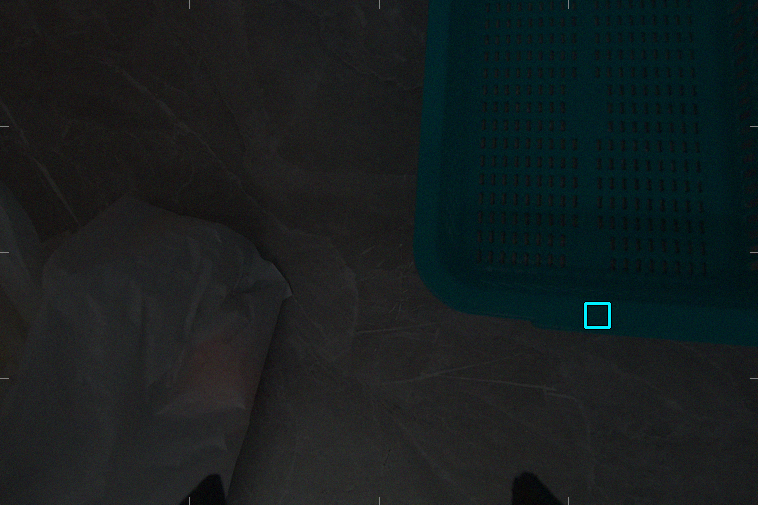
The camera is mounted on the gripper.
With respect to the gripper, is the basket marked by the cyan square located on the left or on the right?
right
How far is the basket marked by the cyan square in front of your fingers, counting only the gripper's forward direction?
3.6 inches
